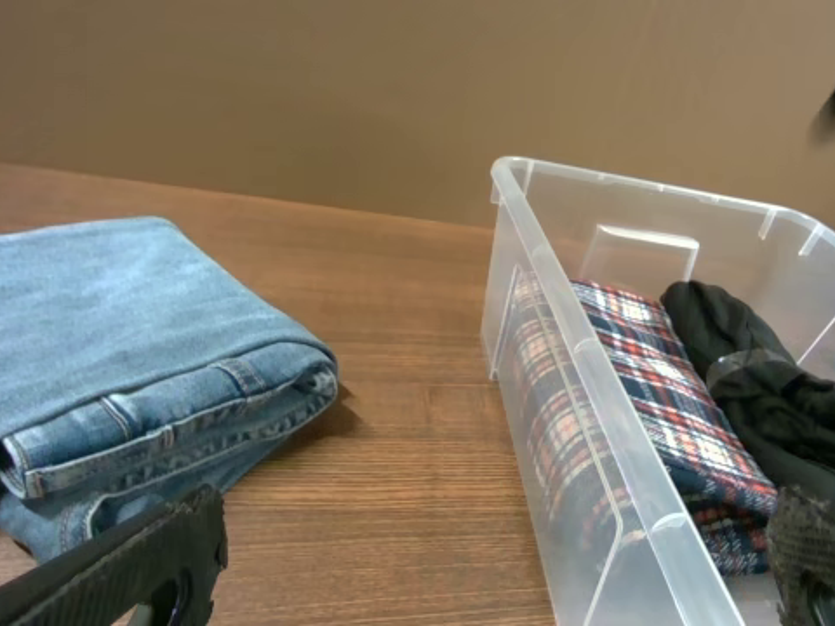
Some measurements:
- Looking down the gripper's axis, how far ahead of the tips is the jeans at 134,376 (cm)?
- 15.4 cm
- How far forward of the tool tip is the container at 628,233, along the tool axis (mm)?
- 356 mm
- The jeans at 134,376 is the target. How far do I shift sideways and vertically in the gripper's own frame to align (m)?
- Left: 0.174 m, down: 0.071 m
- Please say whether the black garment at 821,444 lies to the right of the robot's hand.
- Yep
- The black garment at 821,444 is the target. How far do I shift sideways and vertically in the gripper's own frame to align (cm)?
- Right: 17.6 cm, down: 12.8 cm
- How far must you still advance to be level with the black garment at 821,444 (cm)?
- 17.6 cm
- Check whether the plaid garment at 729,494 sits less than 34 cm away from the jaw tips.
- Yep
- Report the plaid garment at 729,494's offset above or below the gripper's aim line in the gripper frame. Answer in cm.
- Down: 13.3 cm
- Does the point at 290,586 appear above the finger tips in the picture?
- Nope
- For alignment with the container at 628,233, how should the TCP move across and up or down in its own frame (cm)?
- Right: 9.9 cm, down: 6.6 cm
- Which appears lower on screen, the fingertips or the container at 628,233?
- The fingertips
